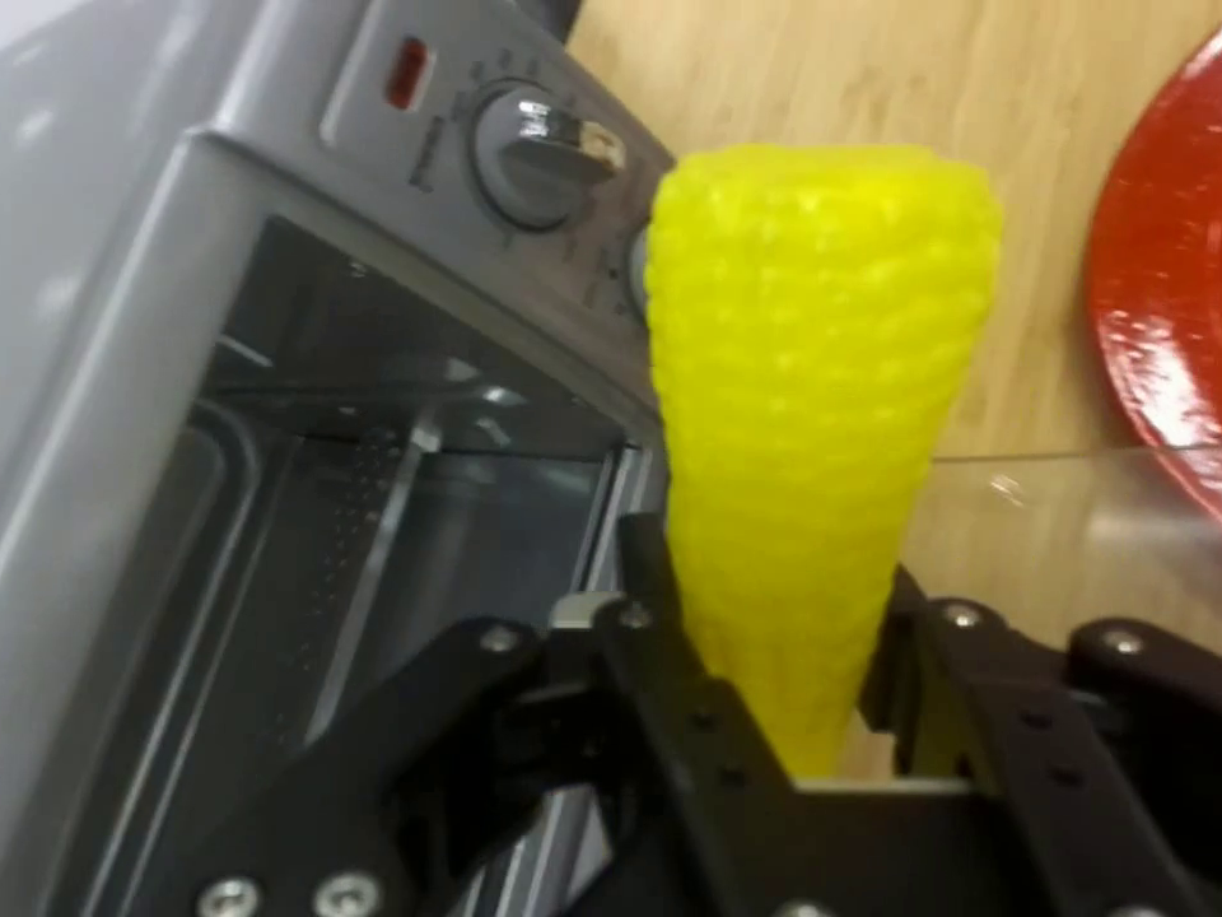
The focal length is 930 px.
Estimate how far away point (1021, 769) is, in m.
0.090
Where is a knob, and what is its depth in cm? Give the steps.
Position in the image: (545, 150)
Opposite edges: (492, 101), (582, 200)
Span in pixels = √((582 − 492)² + (200 − 101)²) = 134 px
Actual span ≈ 3.7 cm
Distance from the camera = focal length × actual span / span in pixels = 930 × 3.7 / 134 = 25.7 cm
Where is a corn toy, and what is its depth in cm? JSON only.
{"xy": [821, 246], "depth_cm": 10.5}
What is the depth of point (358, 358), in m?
0.314
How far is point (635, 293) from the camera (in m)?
0.299
